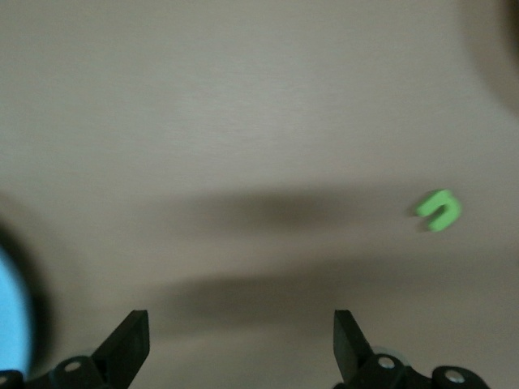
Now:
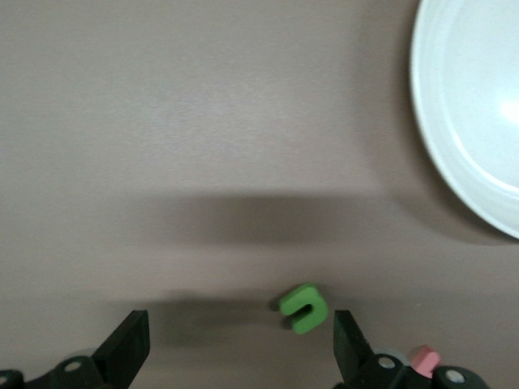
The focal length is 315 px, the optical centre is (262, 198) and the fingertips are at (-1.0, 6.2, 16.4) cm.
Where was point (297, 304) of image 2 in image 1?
[432, 205]
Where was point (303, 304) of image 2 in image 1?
[438, 205]
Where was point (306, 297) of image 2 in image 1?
[439, 199]
